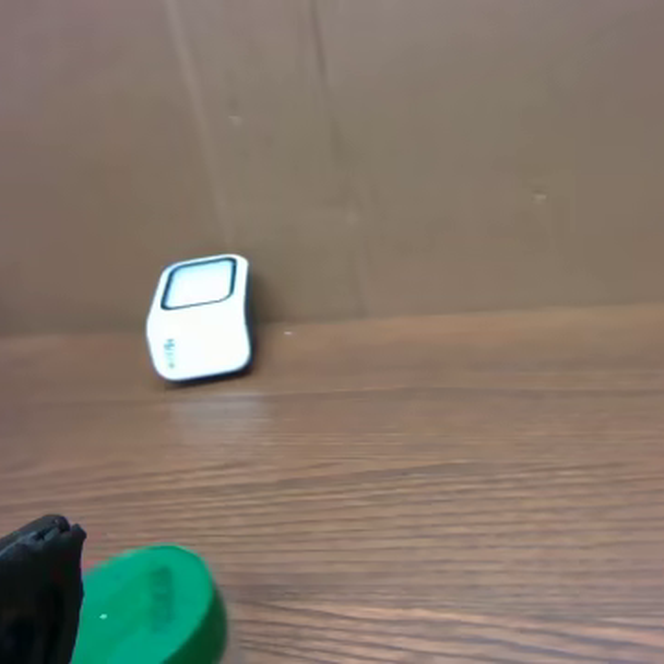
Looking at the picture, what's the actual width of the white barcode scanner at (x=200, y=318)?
Roughly 9.4 cm

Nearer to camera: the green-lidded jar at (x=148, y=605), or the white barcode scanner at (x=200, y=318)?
The green-lidded jar

